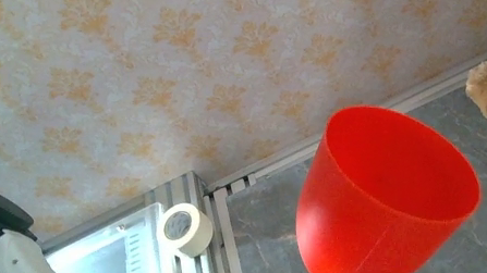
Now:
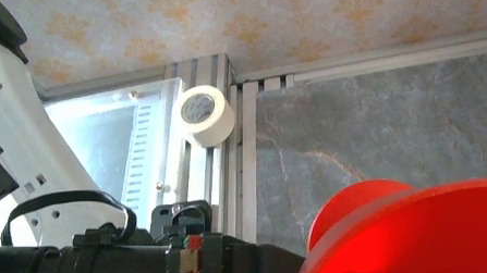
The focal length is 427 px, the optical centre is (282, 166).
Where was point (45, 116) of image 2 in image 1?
[49, 269]
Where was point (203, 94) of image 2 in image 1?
[179, 211]
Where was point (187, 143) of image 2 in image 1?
[176, 257]
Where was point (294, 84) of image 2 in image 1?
[256, 181]
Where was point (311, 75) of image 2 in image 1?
[269, 169]
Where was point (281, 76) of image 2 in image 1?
[244, 177]
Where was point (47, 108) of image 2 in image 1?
[48, 259]
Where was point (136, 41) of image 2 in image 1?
[114, 182]
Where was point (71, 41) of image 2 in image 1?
[58, 197]
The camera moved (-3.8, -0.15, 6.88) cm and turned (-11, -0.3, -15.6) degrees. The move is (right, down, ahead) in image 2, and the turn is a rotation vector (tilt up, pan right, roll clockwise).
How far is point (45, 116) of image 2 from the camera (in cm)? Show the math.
Match in image 1: (49, 269)
Lens distortion: small
Corrected for the turn = (49, 269) rotated by (11, 0.3, 15.6) degrees = (47, 121)
Disparity in y = 121 - 116 = 5 px, too small to triangulate
Depth by eye ≈ 34.5 cm
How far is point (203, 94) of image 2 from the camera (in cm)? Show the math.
Match in image 1: (179, 211)
Lens distortion: small
Corrected for the turn = (179, 211) rotated by (11, 0.3, 15.6) degrees = (184, 101)
Disparity in x = 184 - 203 = -19 px
Pixels from centre = 184 - 282 = -98 px
Depth = (focal length · move right - pixels from centre · move ahead) / disparity = (427 · (-3.8) - (-98) · 6.88) / (-19) = (-1622.6 - (-674.24)) / (-19) = -948.36 / (-19) = 49.9 cm
